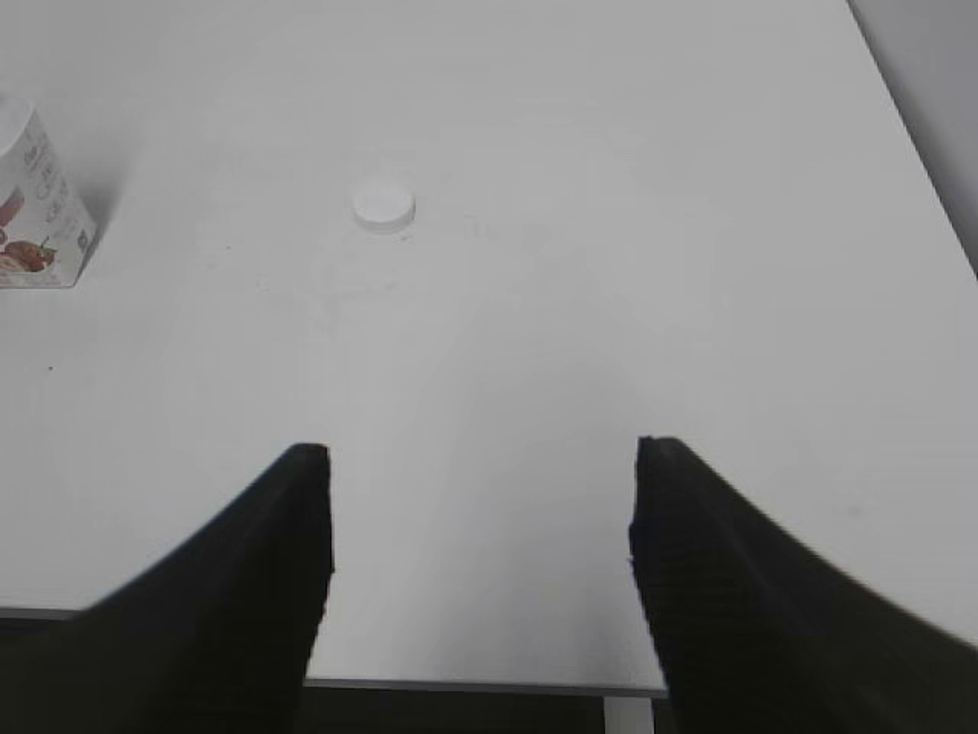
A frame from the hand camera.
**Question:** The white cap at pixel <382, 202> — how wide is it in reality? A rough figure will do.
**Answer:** 0.04 m.

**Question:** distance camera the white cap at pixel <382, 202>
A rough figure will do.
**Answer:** 0.47 m.

